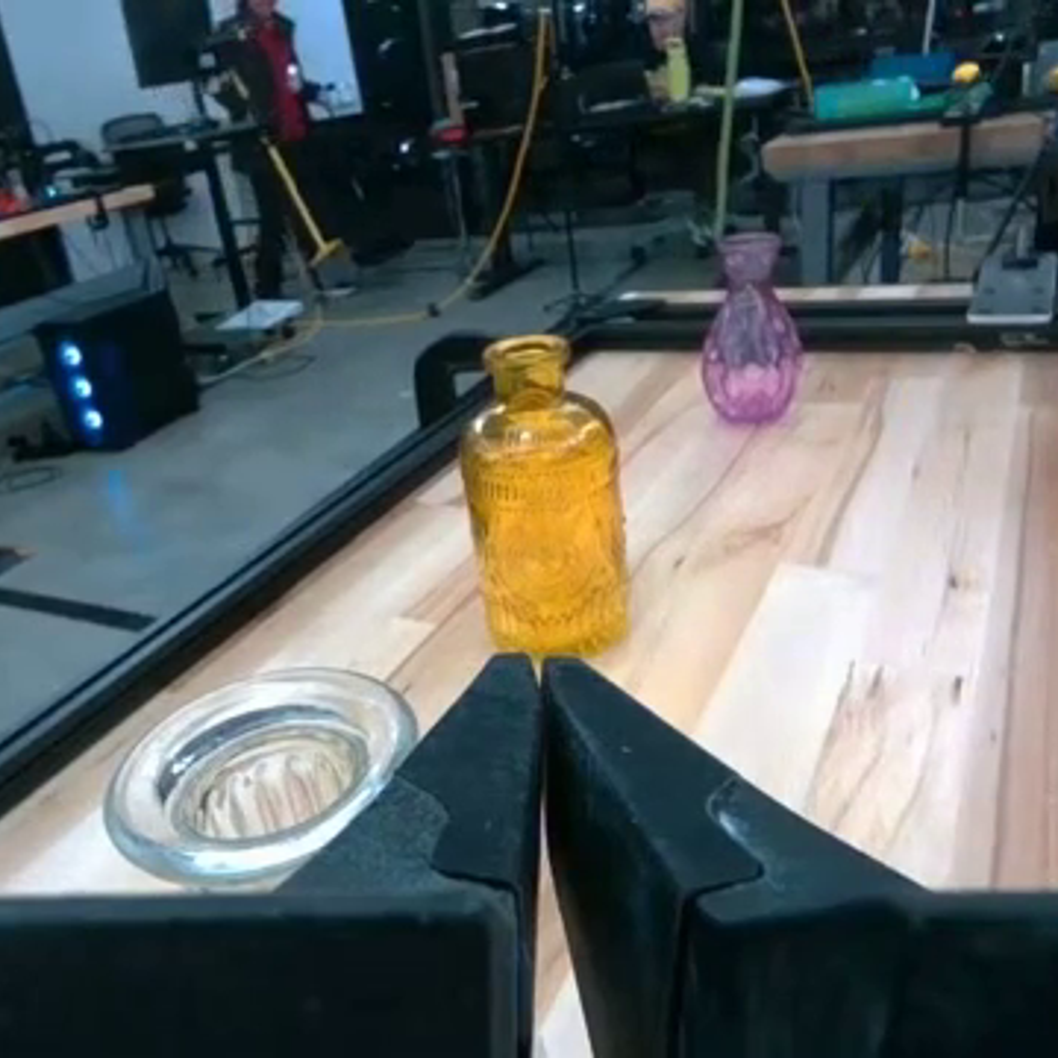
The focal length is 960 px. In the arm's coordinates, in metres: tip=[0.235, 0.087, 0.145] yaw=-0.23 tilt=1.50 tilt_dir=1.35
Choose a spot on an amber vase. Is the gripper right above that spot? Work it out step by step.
Amber vase: at (539, 439)
Where the gripper would land: below the picture
Offset right in the picture ≈ 0.018 m
Offset up in the picture ≈ 0.258 m
Picture right, in the arm's axes = (cos(yaw), sin(yaw)) = (cos(-0.23), sin(-0.23)) = (0.974, -0.228)
Picture up, in the arm's axes = (-sin(yaw), cos(yaw)) = (0.228, 0.974)
Move = offset right * picture right + offset up * picture up = 0.018 * (0.974, -0.228) + 0.258 * (0.228, 0.974) = (0.076, 0.247) m
Target = tip + move = (0.235, 0.087) + (0.076, 0.247) = (0.311, 0.334) m
Length of the move = sqrt(0.076^2 + 0.247^2) = 0.258 m
Lined up (within 0.02 m)? 0.258 >= 0.02, so no
